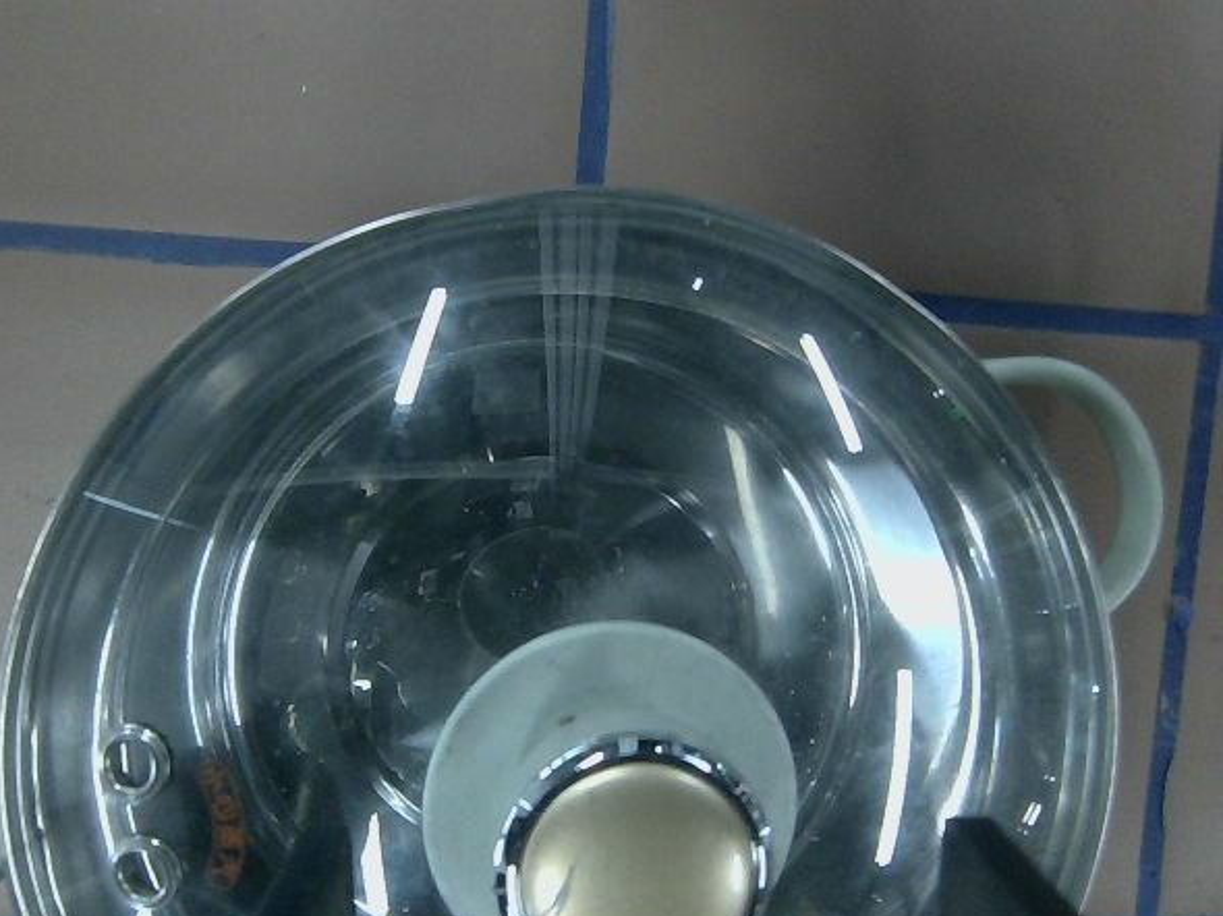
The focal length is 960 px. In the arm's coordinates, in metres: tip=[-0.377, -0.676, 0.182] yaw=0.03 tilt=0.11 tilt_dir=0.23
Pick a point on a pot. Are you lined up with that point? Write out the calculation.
Pot: pixel (687, 703)
Spot straight below the gripper: (639, 844)
Error right in the picture ≈ 0.010 m
Error up in the picture ≈ 0.022 m
Picture right, in the arm's axes = (cos(yaw), sin(yaw)) = (cos(0.03), sin(0.03)) = (1.000, 0.030)
Picture up, in the arm's axes = (-sin(yaw), cos(yaw)) = (-0.030, 1.000)
Move = error right × picture right + error up × picture up = 0.010 × (1.000, 0.030) + 0.022 × (-0.030, 1.000) = (0.009, 0.022) m
Goal = tip + move = (-0.377, -0.676) + (0.009, 0.022) = (-0.368, -0.654) m
Distance to move = √(0.009² + 0.022²) = 0.024 m
Lined up (within 0.02 m)? 0.024 ≥ 0.02, so no
